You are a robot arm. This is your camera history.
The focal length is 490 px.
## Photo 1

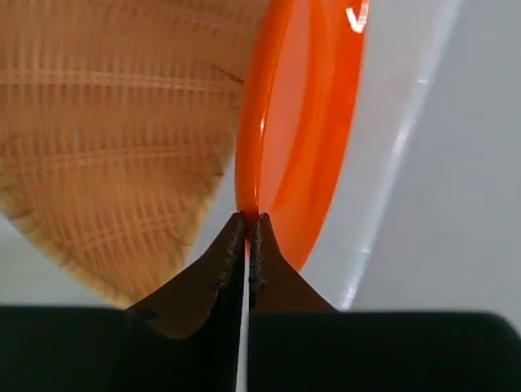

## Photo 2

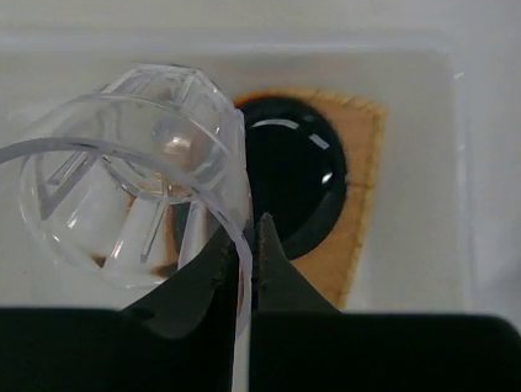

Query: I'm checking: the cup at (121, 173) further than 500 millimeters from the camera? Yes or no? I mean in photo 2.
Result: No
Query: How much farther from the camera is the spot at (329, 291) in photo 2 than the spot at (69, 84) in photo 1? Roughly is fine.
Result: 243 millimeters
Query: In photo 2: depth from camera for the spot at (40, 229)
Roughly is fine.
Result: 209 millimeters
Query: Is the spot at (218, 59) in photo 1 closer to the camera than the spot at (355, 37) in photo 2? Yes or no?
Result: Yes
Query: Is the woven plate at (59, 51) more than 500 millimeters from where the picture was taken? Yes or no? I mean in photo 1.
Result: No
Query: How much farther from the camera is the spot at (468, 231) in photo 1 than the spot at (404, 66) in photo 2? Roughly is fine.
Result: 237 millimeters
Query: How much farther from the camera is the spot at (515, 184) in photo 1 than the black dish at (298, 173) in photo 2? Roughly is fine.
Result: 154 millimeters
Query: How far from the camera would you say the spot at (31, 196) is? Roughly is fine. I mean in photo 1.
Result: 201 millimeters
